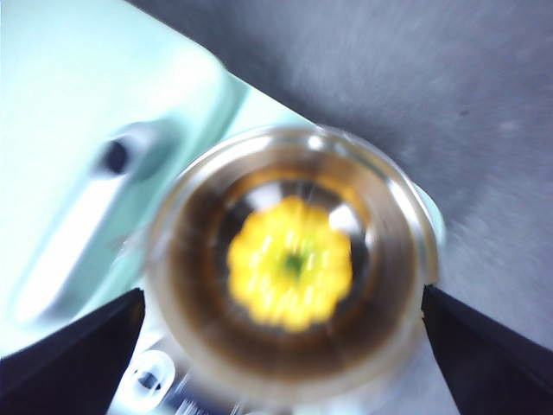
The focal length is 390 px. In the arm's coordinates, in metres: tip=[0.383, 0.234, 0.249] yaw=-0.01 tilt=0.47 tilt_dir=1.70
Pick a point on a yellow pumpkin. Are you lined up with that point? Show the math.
Yellow pumpkin: pixel (291, 262)
Where the gripper would land: (296, 274)
Gap right in the picture ~ -0.003 m
Gap up in the picture ~ 0.007 m
Picture right, in the arm's axes = (cos(yaw), sin(yaw)) = (cos(-0.01), sin(-0.01)) = (1.000, -0.010)
Picture up, in the arm's axes = (-sin(yaw), cos(yaw)) = (0.010, 1.000)
Move = gap right * picture right + gap up * picture up = -0.003 * (1.000, -0.010) + 0.007 * (0.010, 1.000) = (-0.003, 0.007) m
Target = tip + move = (0.383, 0.234) + (-0.003, 0.007) = (0.380, 0.241) m
Distance to move = sqrt((-0.003)**2 + 0.007**2) = 0.008 m
Lined up (within 0.02 m)? 0.008 < 0.02, so yes
